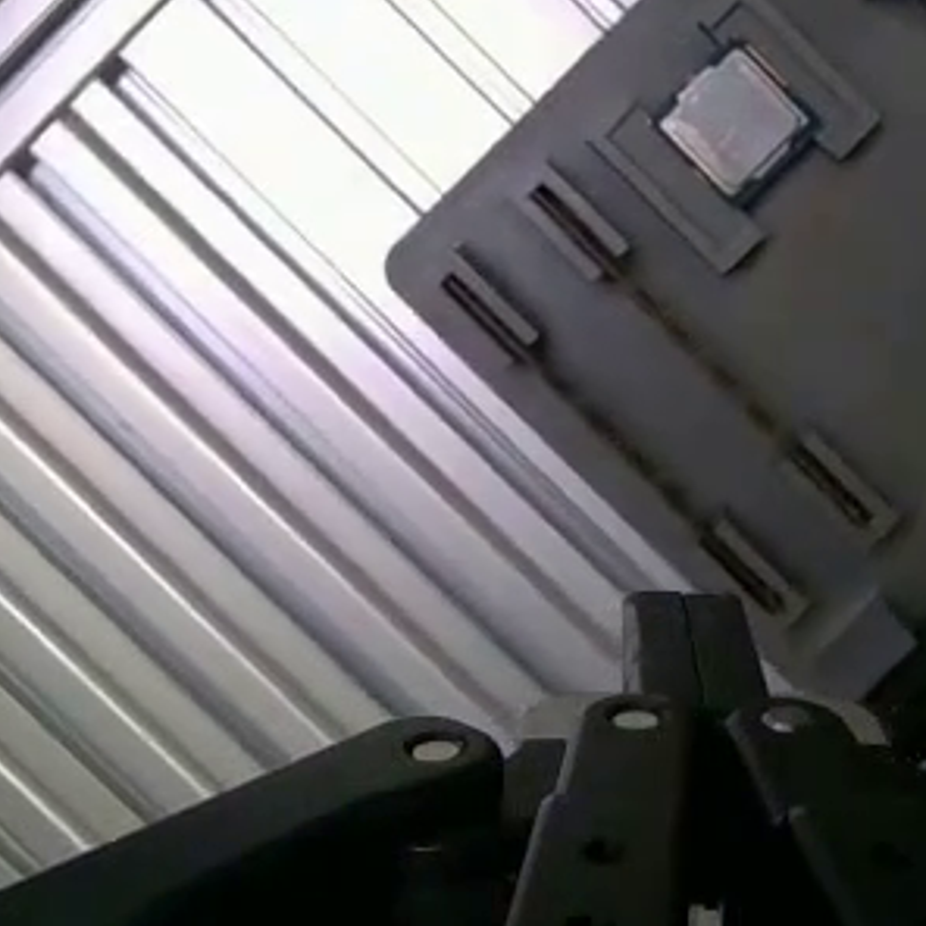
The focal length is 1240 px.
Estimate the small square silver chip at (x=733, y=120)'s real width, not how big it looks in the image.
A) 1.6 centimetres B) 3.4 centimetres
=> B
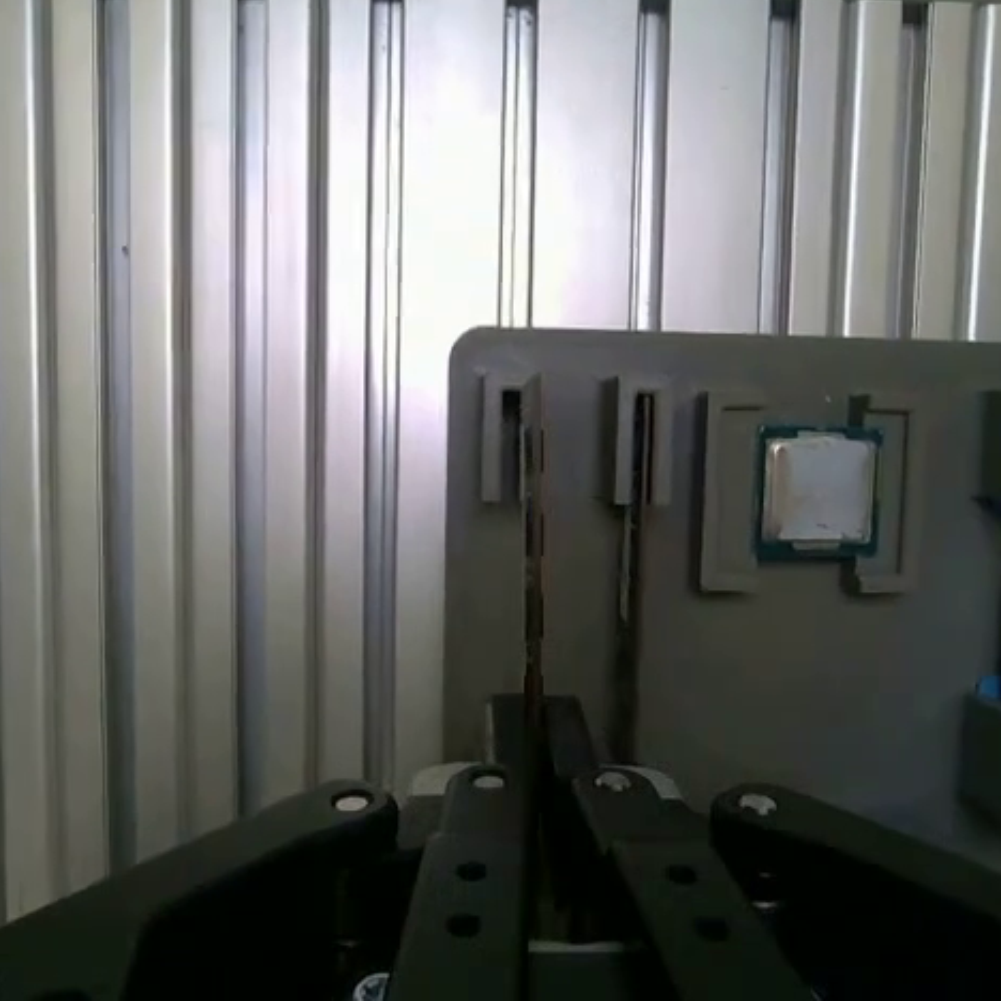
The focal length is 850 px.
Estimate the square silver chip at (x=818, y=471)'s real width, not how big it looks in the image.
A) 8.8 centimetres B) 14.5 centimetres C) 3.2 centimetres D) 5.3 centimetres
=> C
